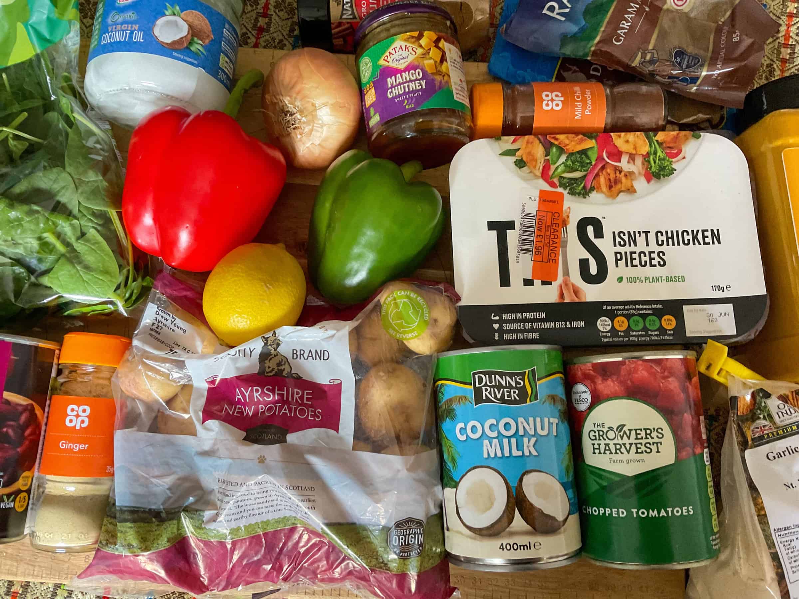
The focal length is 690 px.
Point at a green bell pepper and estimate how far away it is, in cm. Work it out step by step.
Location: (370, 225)
Endpoints: (325, 296), (411, 161)
Size in pixels = sqrt((411 - 325)**2 + (296 - 161)**2) = 160 px
Real size ~ 8.4 cm
Depth = focal length * real size / size in pixels = 690 * 8.4 / 160 = 36.2 cm
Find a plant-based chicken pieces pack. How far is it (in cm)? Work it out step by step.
Location: (606, 239)
Endpoints: (452, 232), (759, 248)
Size in pixels = sqrt((759 - 452)**2 + (248 - 232)**2) = 307 px
Real size ~ 16.6 cm
Depth = focal length * real size / size in pixels = 690 * 16.6 / 307 = 37.3 cm
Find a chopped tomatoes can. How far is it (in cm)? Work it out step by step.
Location: (642, 460)
Endpoints: (625, 353), (660, 567)
Size in pixels = sqrt((660 - 625)**2 + (567 - 353)**2) = 217 px
Real size ~ 10.1 cm
Depth = focal length * real size / size in pixels = 690 * 10.1 / 217 = 32.1 cm
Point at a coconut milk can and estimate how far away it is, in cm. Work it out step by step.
Location: (506, 458)
Endpoints: (494, 348), (517, 569)
Size in pixels = sqrt((517 - 494)**2 + (569 - 348)**2) = 222 px
Real size ~ 10.3 cm
Depth = focal length * real size / size in pixels = 690 * 10.3 / 222 = 32.0 cm
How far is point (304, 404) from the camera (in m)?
0.335
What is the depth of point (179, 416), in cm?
33.4
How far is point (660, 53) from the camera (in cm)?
39.8
